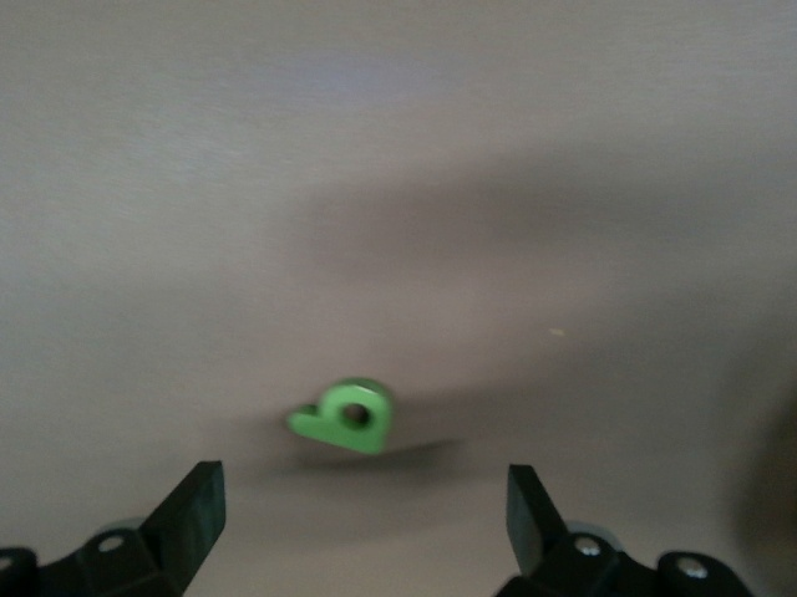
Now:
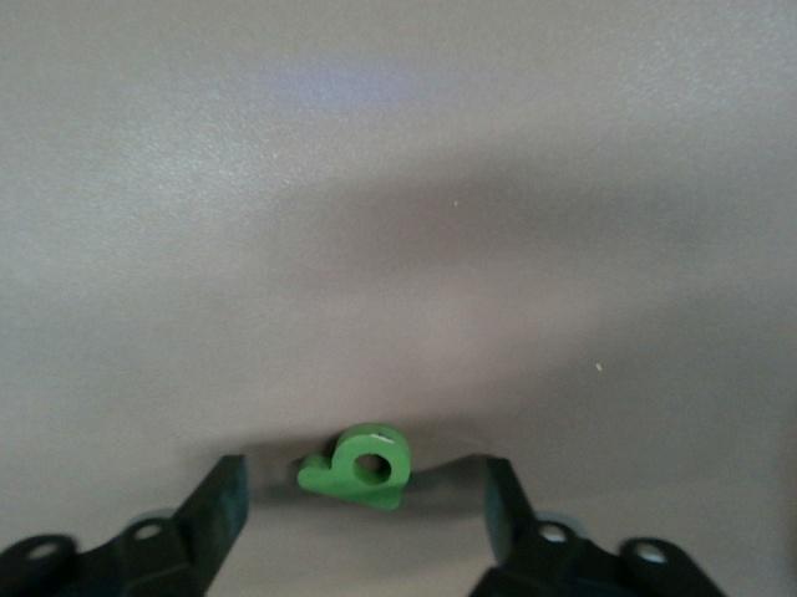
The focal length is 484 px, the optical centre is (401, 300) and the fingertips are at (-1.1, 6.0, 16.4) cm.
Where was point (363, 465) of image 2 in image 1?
[346, 413]
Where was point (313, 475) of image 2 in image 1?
[301, 421]
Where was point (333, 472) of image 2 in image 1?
[318, 418]
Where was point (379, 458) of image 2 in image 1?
[362, 407]
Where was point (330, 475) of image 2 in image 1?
[317, 421]
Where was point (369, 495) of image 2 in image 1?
[351, 439]
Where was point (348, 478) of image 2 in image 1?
[332, 424]
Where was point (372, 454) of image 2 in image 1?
[356, 404]
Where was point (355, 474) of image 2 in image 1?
[339, 421]
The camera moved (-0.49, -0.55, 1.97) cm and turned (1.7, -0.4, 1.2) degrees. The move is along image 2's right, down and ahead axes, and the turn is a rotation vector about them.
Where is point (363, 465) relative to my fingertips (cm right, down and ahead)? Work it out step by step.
In image 1: (346, 413)
Lens distortion: small
Corrected for the turn = (346, 413) rotated by (-1.7, 0.4, -1.2) degrees = (352, 429)
Parallax in y = 429 − 465 = -36 px
Pixels from centre = 429 − 300 = 129 px
Depth = (focal length × move down − pixels from centre × move ahead) / parallax = (484 × (-0.55) − 129 × 1.97) / (-36) = (-266.2 − 254.13) / (-36) = -520.33 / (-36) = 14.5 cm
Right of the camera = (x − centre x) × depth / focal length = (363 − 401) × 14.5 / 484 = -1.1 cm
Down from the camera = (y − centre y) × depth / focal length = (465 − 300) × 14.5 / 484 = 4.9 cm
From the fingertips = (right, down, depth) − fingertips = (-1.1, 4.9, 14.5) − (-1.1, 6.0, 16.4) = (0.0, -1.1, -1.9) cm
Between the fingers? maybe
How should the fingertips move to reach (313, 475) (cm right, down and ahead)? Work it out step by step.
In image 1: (301, 421)
Lens distortion: small
Corrected for the turn = (301, 421) rotated by (-1.7, 0.4, -1.2) degrees = (306, 438)
Parallax in y = 438 − 475 = -37 px
Pixels from centre = 438 − 300 = 138 px
Depth = (focal length × move down − pixels from centre × move ahead) / parallax = (484 × (-0.55) − 138 × 1.97) / (-37) = (-266.2 − 271.86) / (-37) = -538.06 / (-37) = 14.5 cm
Right of the camera = (x − centre x) × depth / focal length = (313 − 401) × 14.5 / 484 = -2.6 cm
Down from the camera = (y − centre y) × depth / focal length = (475 − 300) × 14.5 / 484 = 5.2 cm
From the fingertips = (right, down, depth) − fingertips = (-2.6, 5.2, 14.5) − (-1.1, 6.0, 16.4) = (-1.5, -0.8, -1.9) cm
Between the fingers? yes
